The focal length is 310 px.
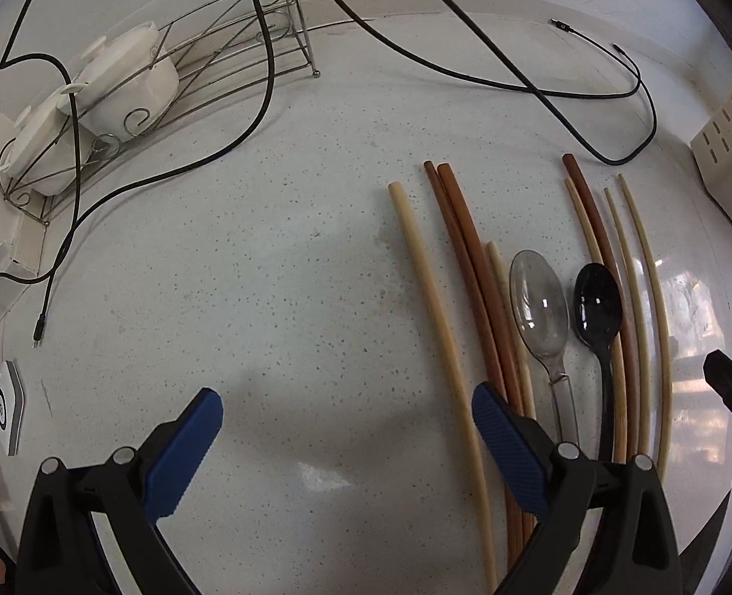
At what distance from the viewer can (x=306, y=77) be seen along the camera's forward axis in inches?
7.31

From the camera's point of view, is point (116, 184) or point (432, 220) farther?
point (116, 184)

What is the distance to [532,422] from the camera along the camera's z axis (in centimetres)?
7.9

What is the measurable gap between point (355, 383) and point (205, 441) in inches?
2.64

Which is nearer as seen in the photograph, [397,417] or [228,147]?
[397,417]

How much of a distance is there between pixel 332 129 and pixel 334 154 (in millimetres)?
22

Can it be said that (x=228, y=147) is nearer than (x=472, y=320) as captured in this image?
No

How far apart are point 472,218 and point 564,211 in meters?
0.060

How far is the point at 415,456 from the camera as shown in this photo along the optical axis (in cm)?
12.0

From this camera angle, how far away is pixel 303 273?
144 mm

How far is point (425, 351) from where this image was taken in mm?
132

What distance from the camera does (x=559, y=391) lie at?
0.375 feet

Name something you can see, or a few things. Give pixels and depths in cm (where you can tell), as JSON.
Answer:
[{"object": "clear plastic spoon", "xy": [540, 310]}, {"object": "black spoon", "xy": [599, 314], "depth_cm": 11.8}]

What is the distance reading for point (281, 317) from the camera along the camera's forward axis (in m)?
0.140

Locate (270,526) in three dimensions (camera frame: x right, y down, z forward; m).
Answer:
(-0.045, 0.110, 0.113)

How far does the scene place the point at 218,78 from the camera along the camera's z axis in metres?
0.191

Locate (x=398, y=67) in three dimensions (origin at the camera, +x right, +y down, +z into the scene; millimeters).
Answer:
(27, -172, 183)

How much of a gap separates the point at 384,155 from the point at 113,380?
8.24 inches
